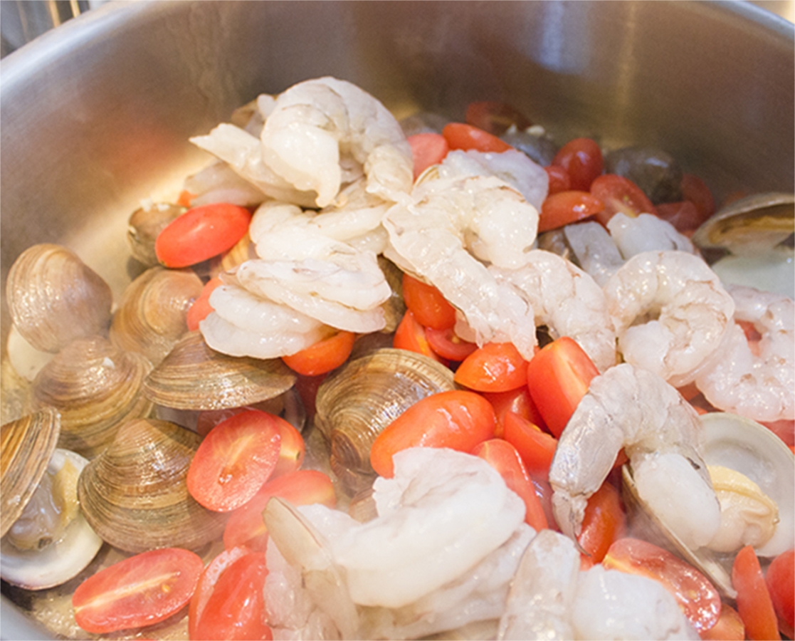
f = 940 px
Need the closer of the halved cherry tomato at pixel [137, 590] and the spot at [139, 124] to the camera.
halved cherry tomato at pixel [137, 590]

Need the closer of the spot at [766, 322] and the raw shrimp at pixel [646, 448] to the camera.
raw shrimp at pixel [646, 448]

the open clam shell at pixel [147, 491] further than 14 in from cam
no

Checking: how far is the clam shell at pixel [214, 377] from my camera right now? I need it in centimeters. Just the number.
29.2

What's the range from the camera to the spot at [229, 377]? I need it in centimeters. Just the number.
29.3

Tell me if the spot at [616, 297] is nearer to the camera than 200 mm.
no

